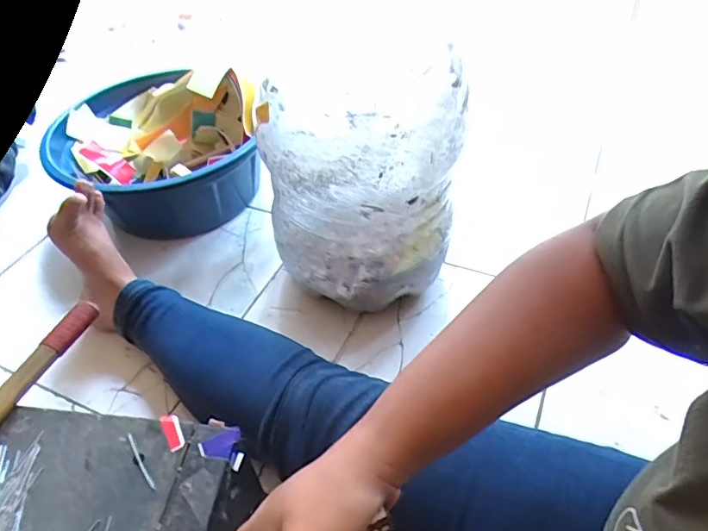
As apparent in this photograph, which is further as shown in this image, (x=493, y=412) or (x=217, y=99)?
(x=217, y=99)

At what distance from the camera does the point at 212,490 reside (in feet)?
1.168

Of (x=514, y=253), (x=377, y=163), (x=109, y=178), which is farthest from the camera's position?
(x=514, y=253)

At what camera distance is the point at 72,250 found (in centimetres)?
64.7

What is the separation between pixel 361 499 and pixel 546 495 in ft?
0.623

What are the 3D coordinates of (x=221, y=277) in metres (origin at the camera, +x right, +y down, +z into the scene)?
(-0.198, 0.017, 0.773)

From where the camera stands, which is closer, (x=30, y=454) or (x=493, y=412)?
(x=493, y=412)

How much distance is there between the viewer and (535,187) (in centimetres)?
85.8

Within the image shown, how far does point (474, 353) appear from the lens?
0.297m

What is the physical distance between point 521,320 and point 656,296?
6.9cm

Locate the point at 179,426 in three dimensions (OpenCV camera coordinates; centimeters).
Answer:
(-13.0, 12.0, 38.6)

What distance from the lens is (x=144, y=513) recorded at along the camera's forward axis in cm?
34.6

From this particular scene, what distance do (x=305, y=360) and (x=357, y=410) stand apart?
107mm

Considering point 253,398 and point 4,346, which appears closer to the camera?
point 253,398

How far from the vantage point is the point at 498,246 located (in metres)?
1.038

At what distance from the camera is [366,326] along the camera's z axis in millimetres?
697

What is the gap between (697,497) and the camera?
192mm

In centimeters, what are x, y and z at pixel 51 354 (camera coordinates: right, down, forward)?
(-25.1, 7.4, 42.9)

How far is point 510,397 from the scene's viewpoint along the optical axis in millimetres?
311

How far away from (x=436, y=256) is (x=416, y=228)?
7.3cm

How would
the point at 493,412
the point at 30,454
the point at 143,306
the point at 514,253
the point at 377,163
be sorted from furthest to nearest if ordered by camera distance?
the point at 514,253, the point at 143,306, the point at 377,163, the point at 30,454, the point at 493,412

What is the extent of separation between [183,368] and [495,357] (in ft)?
1.299

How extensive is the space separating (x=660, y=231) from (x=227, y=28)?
5.121ft
